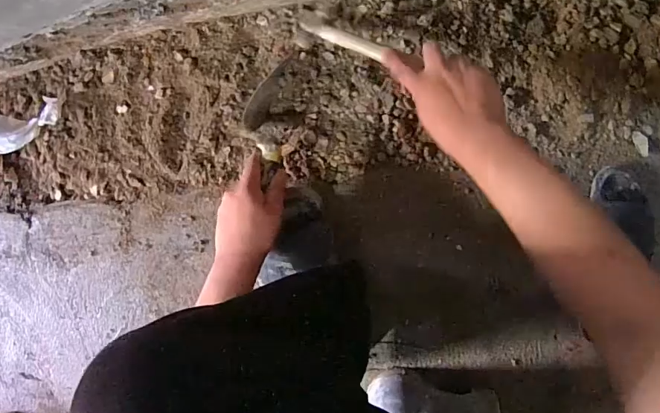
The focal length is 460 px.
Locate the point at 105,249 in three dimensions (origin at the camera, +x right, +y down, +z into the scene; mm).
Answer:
(-380, 71, 710)

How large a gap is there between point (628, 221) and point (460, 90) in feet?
1.33

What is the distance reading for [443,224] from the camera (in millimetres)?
689

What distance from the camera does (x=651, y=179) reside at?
63.0 centimetres

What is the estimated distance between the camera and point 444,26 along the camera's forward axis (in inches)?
25.17

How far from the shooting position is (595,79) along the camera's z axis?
2.040ft

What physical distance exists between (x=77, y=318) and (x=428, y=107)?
696 mm

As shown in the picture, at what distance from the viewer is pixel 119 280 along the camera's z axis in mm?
720

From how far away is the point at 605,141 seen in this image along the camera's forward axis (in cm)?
63.9

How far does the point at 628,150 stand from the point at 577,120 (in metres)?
0.11

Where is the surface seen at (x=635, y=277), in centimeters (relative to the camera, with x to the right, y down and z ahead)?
(25.9, 5.9, 32.4)

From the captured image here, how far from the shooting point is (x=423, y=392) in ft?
2.20

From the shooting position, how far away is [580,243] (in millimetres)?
363

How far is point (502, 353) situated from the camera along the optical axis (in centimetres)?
71.1

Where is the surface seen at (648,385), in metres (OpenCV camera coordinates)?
(0.246, 0.137, 0.271)

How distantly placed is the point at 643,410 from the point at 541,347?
1.558 ft
